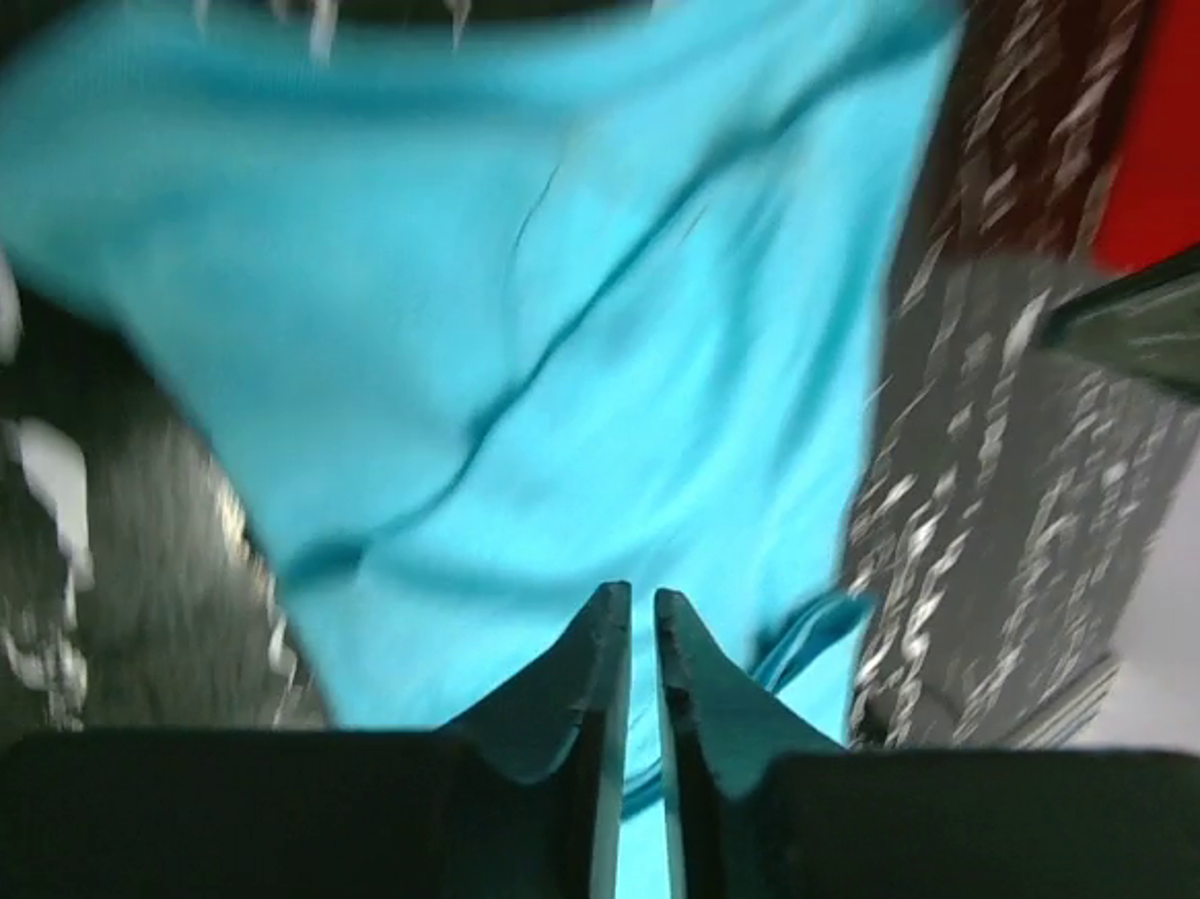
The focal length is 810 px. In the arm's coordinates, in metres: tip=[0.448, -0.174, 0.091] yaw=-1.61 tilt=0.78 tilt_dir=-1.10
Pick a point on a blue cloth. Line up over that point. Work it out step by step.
Blue cloth: pixel (509, 313)
Going straight down, the gripper lands at: (459, 473)
Offset right in the picture ~ 0.018 m
Offset up in the picture ~ 0.036 m
Picture right, in the arm's axes = (cos(yaw), sin(yaw)) = (cos(-1.61), sin(-1.61)) = (-0.039, -0.999)
Picture up, in the arm's axes = (-sin(yaw), cos(yaw)) = (0.999, -0.039)
Move = offset right * picture right + offset up * picture up = 0.018 * (-0.039, -0.999) + 0.036 * (0.999, -0.039) = (0.035, -0.019) m
New position = tip + move = (0.448, -0.174) + (0.035, -0.019) = (0.483, -0.193) m
Length of the move = sqrt(0.035**2 + (-0.019)**2) = 0.040 m
Lined up before moving (within 0.02 m)? 0.040 >= 0.02, so no
